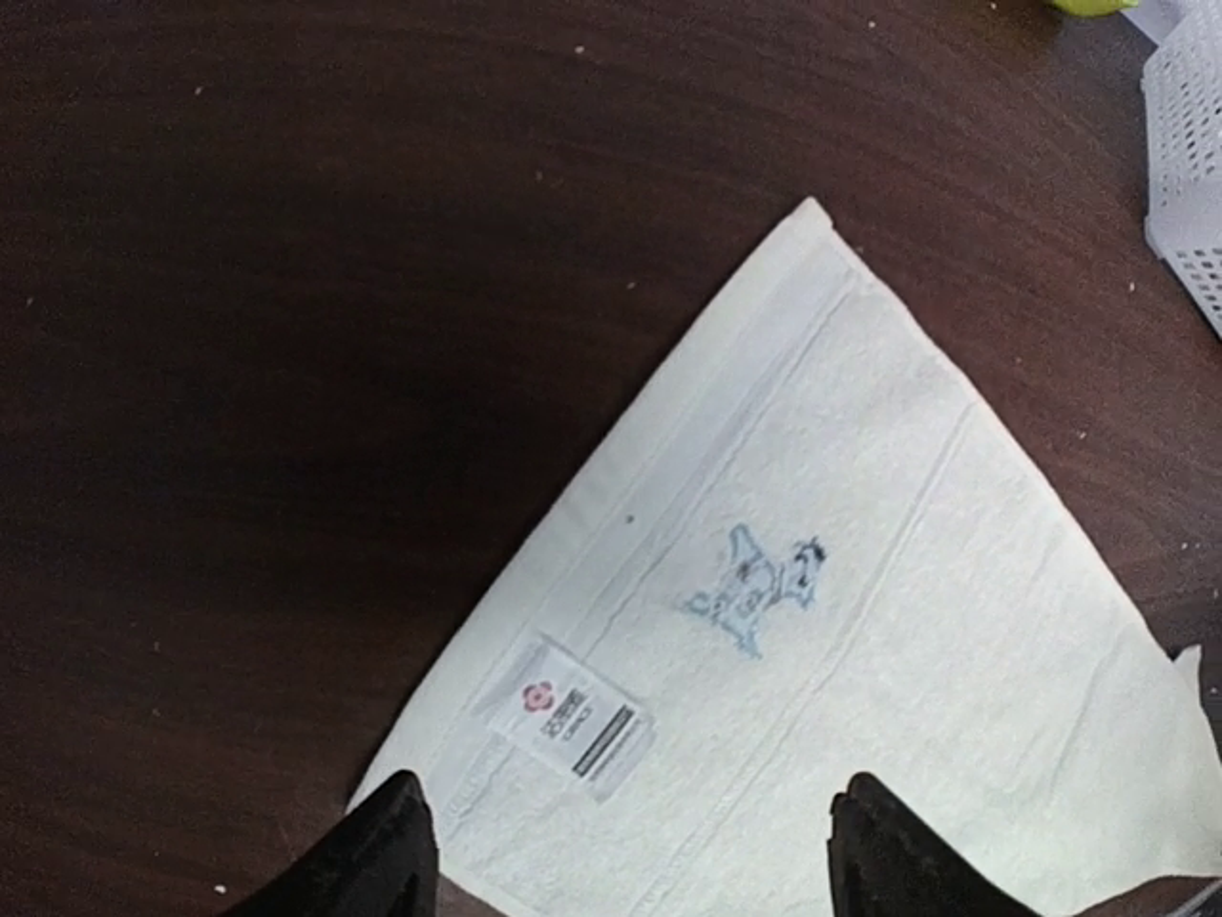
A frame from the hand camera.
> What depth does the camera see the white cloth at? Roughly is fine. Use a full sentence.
From the viewpoint of this photo, the white cloth is 8 in away.
